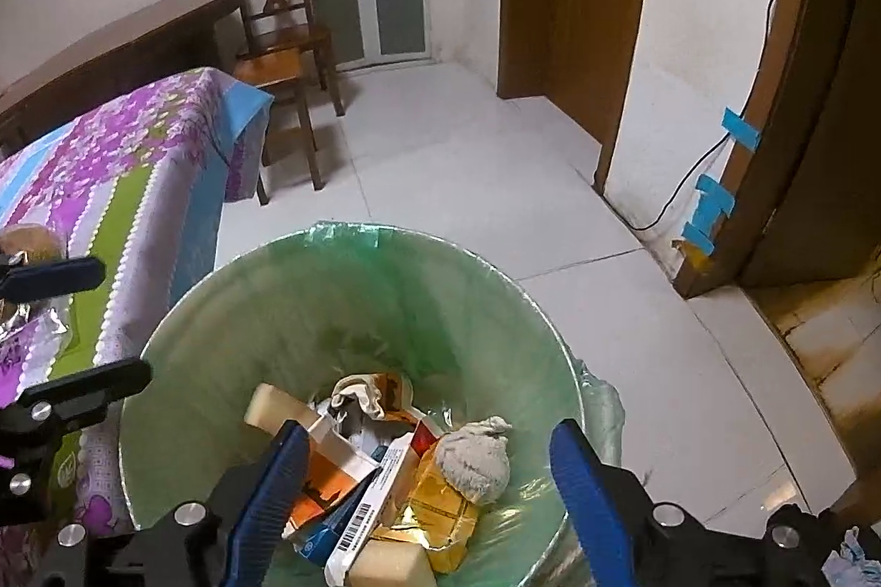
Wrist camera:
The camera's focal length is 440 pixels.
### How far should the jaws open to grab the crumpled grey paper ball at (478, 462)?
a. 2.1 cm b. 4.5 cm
b

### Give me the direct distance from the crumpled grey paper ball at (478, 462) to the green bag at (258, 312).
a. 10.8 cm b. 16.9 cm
b

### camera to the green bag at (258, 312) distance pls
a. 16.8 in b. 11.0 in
b

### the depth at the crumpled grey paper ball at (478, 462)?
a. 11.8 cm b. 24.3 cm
b

